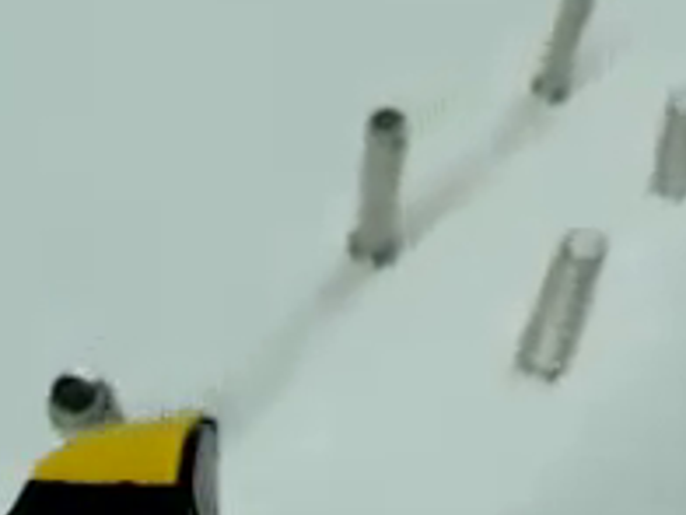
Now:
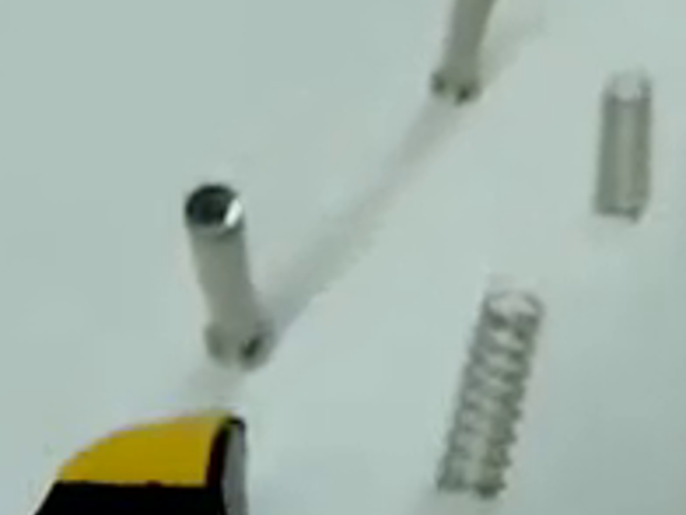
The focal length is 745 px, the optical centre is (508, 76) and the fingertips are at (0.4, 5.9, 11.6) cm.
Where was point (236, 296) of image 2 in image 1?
[381, 210]
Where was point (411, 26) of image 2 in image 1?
[515, 33]
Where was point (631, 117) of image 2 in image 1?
[685, 125]
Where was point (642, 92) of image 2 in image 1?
out of view
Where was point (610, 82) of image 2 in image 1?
[671, 96]
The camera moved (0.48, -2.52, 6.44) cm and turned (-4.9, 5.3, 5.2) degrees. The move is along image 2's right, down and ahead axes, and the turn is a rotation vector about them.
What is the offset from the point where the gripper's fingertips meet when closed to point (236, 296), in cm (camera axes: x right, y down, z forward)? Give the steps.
In image 1: (381, 210)
Lens distortion: too large to triangulate
Depth ≈ 14.3 cm
Right of the camera ≈ -5.7 cm
Down from the camera ≈ 4.6 cm
From the fingertips = (right, down, depth) - fingertips = (-5.7, 4.6, 14.3) - (0.4, 5.9, 11.6) = (-6.1, -1.3, 2.7) cm
Between the fingers? no
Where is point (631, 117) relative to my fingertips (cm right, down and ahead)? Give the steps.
In image 1: (685, 125)
Lens distortion: small
Without the rotation = (685, 125) rotated by (4.9, -5.3, -5.2) degrees = (614, 48)
Disparity in y = 48 - 117 = -69 px
Pixels from centre = 48 - 76 = -28 px
Depth = (focal length × move down - pixels from centre × move ahead) / disparity = (745 × (-2.52) - (-28) × 6.44) / (-69) = (-1877.4 - (-180.32)) / (-69) = -1697.08 / (-69) = 24.6 cm
Right of the camera = (x - centre x) × depth / focal length = (631 - 508) × 24.6 / 745 = 4.1 cm
Down from the camera = (y - centre y) × depth / focal length = (117 - 76) × 24.6 / 745 = 1.4 cm
From the fingertips = (right, down, depth) - fingertips = (4.1, 1.4, 24.6) - (0.4, 5.9, 11.6) = (3.7, -4.5, 13.0) cm
Between the fingers? no
